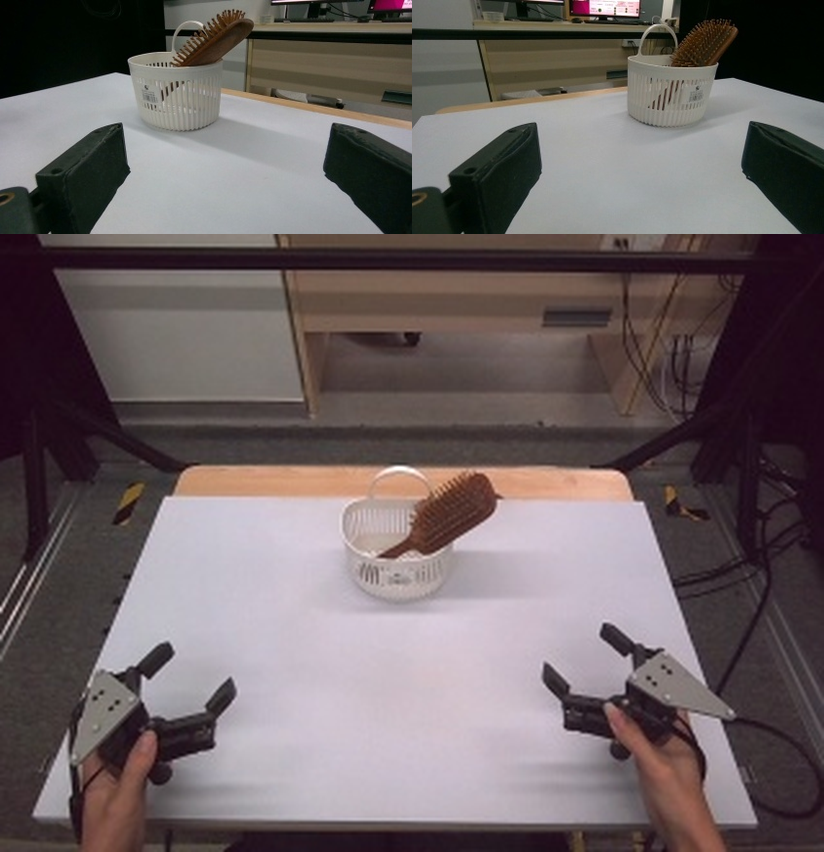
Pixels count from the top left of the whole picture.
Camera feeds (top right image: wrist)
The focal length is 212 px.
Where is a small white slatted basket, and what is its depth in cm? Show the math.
Position in the image: (669, 92)
Opposite edges: (627, 65), (710, 88)
Span in pixels = sqrt((710 - 627)^2 + (88 - 65)^2) = 86 px
True span: about 14.1 cm
Distance from the camera = focal length * true span / span in pixels = 212 * 14.1 / 86 = 34.8 cm
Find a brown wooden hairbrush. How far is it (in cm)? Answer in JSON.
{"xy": [702, 44], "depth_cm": 38.1}
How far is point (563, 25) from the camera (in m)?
1.30
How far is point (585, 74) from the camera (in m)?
1.55
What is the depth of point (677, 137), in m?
0.33
